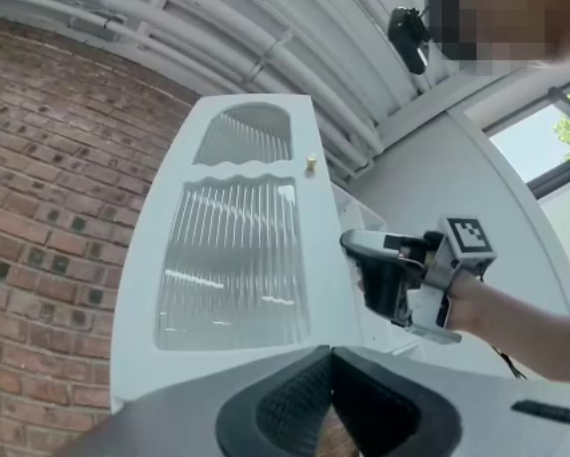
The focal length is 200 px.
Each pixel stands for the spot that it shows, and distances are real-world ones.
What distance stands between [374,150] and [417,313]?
4.775 ft

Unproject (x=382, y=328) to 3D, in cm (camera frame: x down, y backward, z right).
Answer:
(34.6, -58.7, 32.8)

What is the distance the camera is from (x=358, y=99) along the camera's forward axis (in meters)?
1.44

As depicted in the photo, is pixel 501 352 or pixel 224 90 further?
pixel 224 90

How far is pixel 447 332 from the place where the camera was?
0.14 m

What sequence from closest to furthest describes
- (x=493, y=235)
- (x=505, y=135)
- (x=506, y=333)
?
(x=506, y=333) → (x=493, y=235) → (x=505, y=135)

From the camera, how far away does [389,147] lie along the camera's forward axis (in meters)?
1.57

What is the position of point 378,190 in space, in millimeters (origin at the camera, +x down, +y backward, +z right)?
(-329, -1527, 750)

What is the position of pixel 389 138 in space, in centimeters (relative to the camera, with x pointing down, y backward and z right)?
(-78.8, -149.1, 83.6)

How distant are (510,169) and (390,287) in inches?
54.32

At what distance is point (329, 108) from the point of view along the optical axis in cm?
114.4

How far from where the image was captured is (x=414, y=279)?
0.20 meters

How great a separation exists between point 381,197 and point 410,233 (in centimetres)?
42.2

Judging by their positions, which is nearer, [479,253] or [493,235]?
[479,253]

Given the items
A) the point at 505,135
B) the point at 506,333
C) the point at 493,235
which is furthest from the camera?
the point at 505,135

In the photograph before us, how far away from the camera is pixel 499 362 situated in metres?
0.49

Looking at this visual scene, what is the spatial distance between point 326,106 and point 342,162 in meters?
0.48

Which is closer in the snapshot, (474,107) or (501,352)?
(501,352)

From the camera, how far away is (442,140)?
3.866 ft

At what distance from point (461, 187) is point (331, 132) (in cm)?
92.6

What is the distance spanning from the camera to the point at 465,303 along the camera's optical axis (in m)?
0.15

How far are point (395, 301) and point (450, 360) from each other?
1.06 meters

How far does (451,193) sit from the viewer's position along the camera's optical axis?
3.356ft
